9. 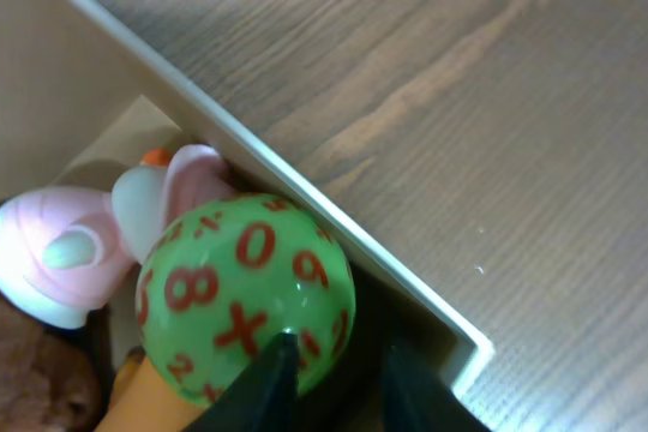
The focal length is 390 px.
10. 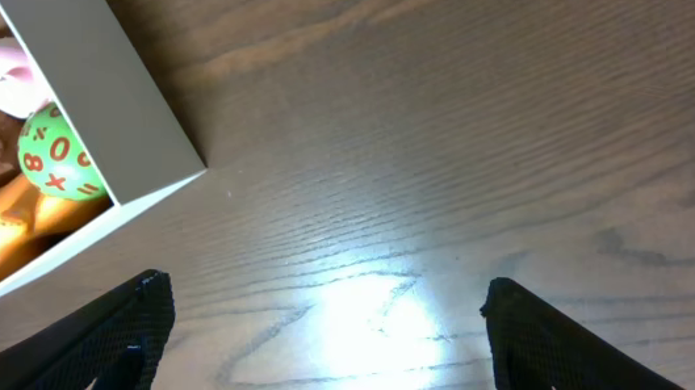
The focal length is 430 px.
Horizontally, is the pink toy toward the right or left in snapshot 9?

left

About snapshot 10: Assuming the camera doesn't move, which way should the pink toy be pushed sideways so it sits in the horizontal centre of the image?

right

